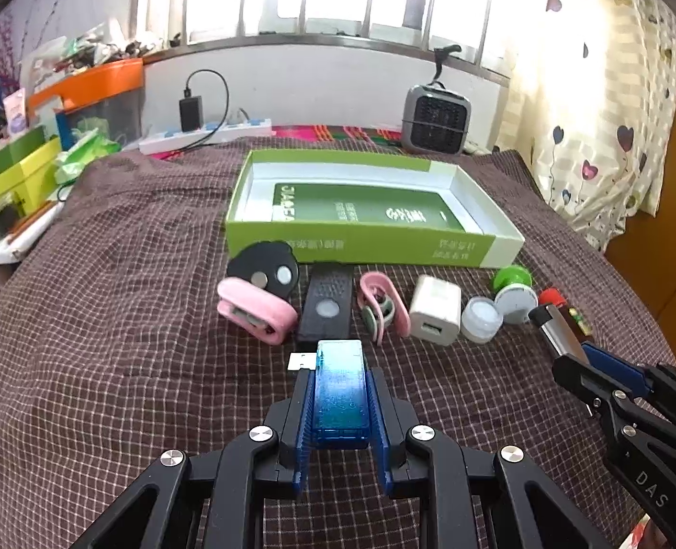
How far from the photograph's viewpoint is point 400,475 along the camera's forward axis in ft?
0.202

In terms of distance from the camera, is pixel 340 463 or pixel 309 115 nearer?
pixel 340 463

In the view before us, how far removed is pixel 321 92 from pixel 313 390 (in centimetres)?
65.6

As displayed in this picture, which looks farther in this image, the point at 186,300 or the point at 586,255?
the point at 586,255

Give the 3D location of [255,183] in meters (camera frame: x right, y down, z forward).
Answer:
(-0.087, -0.099, 0.296)

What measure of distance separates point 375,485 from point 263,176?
0.974 ft

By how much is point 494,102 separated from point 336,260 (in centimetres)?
68.5

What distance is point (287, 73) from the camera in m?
0.542

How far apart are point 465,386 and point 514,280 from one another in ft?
0.311

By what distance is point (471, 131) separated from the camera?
0.628 m

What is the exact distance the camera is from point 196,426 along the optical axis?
117mm

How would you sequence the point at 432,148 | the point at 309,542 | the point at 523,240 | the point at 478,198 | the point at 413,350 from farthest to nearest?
the point at 432,148 > the point at 478,198 > the point at 523,240 > the point at 413,350 > the point at 309,542

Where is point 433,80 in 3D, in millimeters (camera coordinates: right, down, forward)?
(215, -452, 546)

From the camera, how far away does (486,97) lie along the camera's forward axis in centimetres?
56.9

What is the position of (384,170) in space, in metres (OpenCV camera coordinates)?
(0.052, -0.119, 0.317)

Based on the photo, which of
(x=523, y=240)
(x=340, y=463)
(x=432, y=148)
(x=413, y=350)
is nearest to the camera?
(x=340, y=463)

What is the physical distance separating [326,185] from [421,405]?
238 mm

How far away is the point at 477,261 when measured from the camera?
0.228 m

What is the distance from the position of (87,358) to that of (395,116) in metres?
0.706

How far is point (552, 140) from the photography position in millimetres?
480

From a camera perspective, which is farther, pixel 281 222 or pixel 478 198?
pixel 478 198

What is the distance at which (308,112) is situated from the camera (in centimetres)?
60.2

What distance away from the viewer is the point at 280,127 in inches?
21.99
